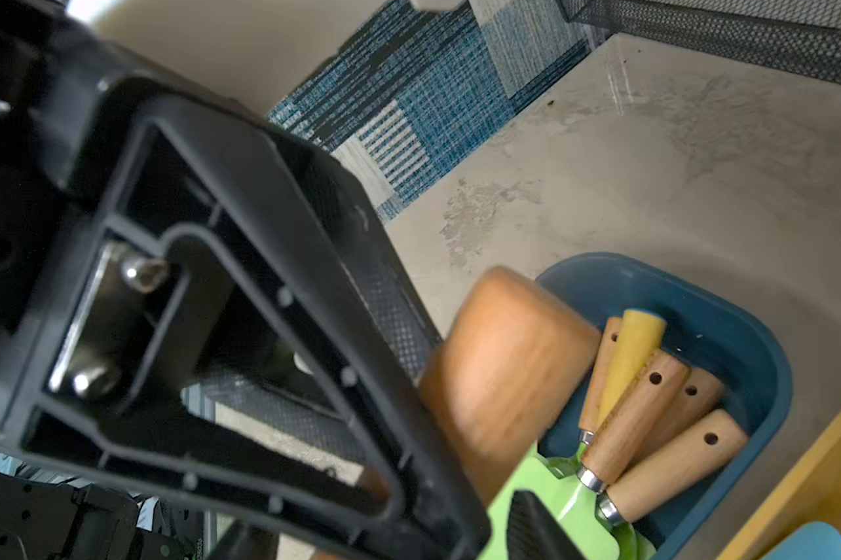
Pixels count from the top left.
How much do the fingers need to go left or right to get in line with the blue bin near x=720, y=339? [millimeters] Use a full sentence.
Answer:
To line the gripper up with the blue bin near x=720, y=339, it needs to move 204 mm to the right.
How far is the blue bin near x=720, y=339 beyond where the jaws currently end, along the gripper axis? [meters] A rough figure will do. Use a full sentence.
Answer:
The gripper's remaining advance to be level with the blue bin near x=720, y=339 is 0.17 m.
